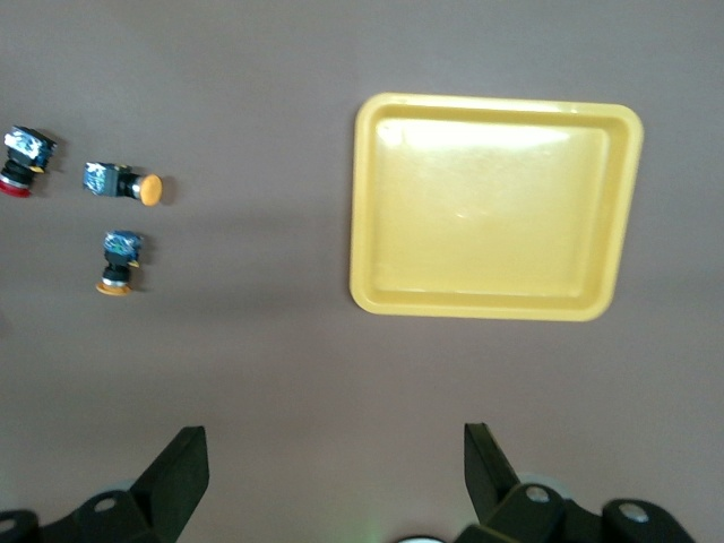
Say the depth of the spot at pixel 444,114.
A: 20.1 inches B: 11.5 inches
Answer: A: 20.1 inches
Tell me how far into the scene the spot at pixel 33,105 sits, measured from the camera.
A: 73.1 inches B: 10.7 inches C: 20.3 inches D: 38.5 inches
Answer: C: 20.3 inches
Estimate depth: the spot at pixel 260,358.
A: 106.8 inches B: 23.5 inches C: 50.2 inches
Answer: B: 23.5 inches
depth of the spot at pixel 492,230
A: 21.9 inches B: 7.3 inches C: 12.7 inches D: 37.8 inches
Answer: A: 21.9 inches
